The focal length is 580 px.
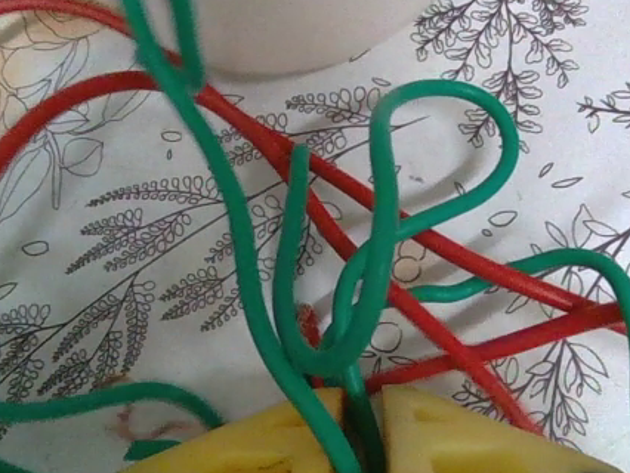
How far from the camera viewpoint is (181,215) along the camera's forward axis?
115mm

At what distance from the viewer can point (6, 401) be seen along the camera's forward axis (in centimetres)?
11.0

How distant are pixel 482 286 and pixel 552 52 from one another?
0.050 meters

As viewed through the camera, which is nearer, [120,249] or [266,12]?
[266,12]

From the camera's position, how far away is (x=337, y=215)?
11.0 centimetres

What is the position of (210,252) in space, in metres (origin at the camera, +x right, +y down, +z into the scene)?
(-0.020, 0.003, 0.112)

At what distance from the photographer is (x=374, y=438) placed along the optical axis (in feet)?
0.289

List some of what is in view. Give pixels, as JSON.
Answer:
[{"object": "thin green wire", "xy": [448, 92]}]

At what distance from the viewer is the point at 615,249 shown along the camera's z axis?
100mm

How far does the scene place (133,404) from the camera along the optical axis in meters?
0.107

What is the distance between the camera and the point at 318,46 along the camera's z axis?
108 millimetres

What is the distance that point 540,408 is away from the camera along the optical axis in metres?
0.096

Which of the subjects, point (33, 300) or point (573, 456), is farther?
point (33, 300)

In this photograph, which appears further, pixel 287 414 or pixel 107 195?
pixel 107 195

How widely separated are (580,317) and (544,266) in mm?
10

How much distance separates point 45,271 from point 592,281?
0.338 feet

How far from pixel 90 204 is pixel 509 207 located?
82mm

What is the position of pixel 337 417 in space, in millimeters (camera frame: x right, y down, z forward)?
(3, 25, 82)
